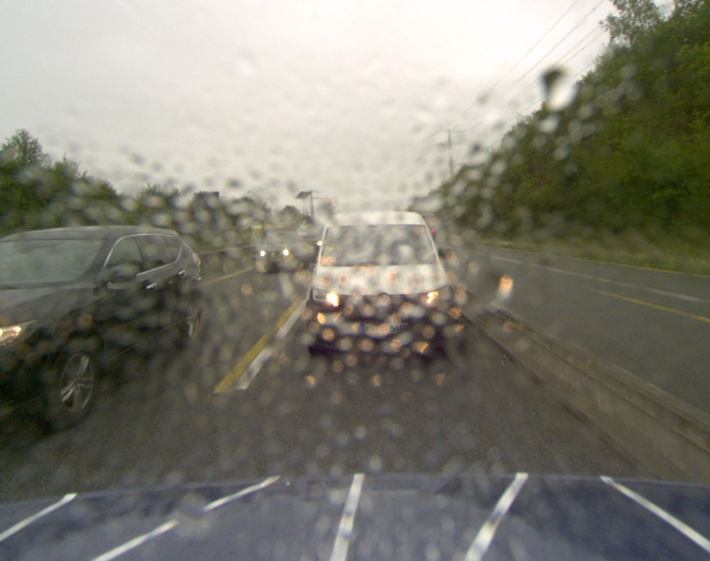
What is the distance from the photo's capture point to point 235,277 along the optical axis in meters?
17.9

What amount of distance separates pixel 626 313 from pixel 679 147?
1531cm

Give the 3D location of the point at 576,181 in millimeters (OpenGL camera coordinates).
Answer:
(13252, 5981, -28114)

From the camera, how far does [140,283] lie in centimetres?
565

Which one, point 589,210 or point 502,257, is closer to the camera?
point 502,257

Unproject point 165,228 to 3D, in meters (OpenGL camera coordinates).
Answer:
(-29.45, 8.37, -75.09)

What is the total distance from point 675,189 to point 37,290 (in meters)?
23.0

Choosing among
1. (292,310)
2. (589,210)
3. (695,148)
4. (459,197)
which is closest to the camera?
(292,310)

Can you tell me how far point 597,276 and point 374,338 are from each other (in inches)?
444

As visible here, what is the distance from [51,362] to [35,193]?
54.3m

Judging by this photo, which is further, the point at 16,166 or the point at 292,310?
the point at 16,166

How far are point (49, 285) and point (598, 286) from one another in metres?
11.5

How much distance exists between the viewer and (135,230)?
6530 cm

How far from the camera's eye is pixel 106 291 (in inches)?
178

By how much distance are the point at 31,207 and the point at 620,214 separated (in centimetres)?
5105

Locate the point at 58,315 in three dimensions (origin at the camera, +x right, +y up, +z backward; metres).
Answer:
(-2.40, -0.27, -3.97)

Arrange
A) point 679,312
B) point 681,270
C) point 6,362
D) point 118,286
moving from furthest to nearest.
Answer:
point 681,270
point 679,312
point 118,286
point 6,362

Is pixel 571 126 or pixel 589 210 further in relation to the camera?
pixel 571 126

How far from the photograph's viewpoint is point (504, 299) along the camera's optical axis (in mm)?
10618

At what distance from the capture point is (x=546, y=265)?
18.1 meters

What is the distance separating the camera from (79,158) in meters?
54.9

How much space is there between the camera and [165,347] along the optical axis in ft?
19.6

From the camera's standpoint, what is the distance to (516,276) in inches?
584
